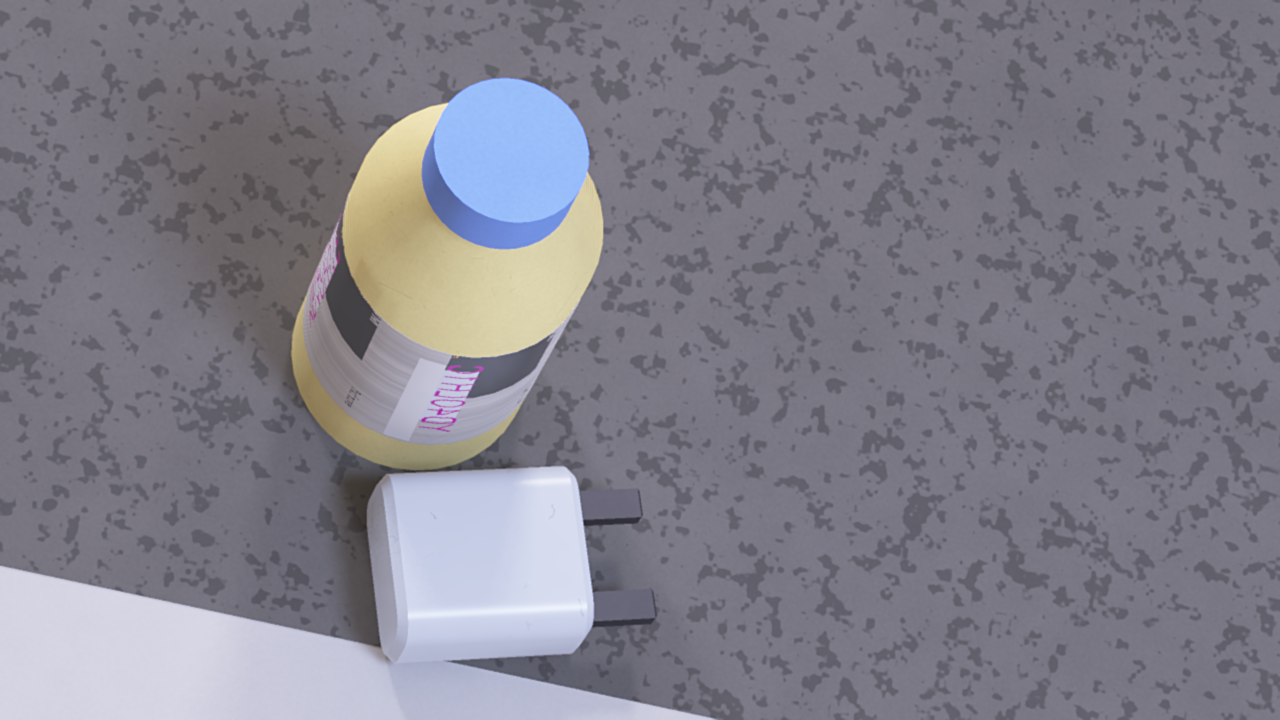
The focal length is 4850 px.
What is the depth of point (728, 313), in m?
1.037
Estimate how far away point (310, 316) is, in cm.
98.8
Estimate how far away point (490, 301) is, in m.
0.935
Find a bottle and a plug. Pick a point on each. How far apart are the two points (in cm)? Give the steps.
Bottle: pixel (449, 276), depth ~ 93.2 cm
Plug: pixel (493, 563), depth ~ 97.8 cm
Offset across the image ~ 5.8 cm
Depth offset = 97.8 - 93.2 = 4.6 cm
Distance = sqrt(offset across the image**2 + depth offset**2) = sqrt(5.8**2 + 4.6**2) = 7.4 cm
